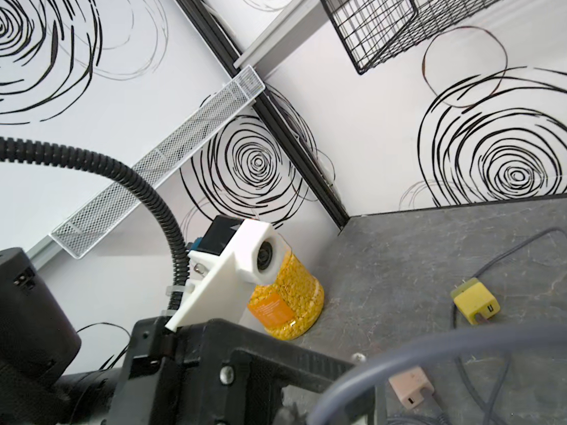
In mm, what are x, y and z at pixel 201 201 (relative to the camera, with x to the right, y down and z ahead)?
(-169, -19, 729)

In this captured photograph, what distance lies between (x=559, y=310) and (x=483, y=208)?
0.230 meters

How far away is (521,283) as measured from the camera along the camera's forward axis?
1.331 ft

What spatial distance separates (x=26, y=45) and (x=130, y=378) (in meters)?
0.657

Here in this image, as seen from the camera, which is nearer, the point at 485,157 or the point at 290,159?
the point at 485,157

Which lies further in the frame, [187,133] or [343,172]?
[343,172]

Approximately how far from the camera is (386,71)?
0.587m

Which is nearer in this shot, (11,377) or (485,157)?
(11,377)

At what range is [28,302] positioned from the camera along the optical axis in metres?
0.169

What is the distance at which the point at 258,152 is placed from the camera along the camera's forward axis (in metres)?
0.808

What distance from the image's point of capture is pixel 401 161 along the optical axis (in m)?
0.684

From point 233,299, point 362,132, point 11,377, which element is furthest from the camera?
point 362,132

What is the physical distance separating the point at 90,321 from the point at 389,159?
629 mm

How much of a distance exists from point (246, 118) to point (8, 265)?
26.47 inches

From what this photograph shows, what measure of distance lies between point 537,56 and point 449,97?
12.9 cm

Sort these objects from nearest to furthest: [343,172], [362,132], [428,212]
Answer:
[428,212] → [362,132] → [343,172]

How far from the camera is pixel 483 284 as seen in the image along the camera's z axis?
0.441 m

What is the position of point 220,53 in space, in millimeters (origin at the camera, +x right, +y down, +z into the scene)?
(-131, -316, 760)

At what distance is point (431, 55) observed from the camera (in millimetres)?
520

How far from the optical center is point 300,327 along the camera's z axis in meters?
0.612

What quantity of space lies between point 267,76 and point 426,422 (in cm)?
70.0

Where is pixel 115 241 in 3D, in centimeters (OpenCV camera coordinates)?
(-30.0, 5.0, 63.9)

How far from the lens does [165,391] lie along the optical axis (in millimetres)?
138
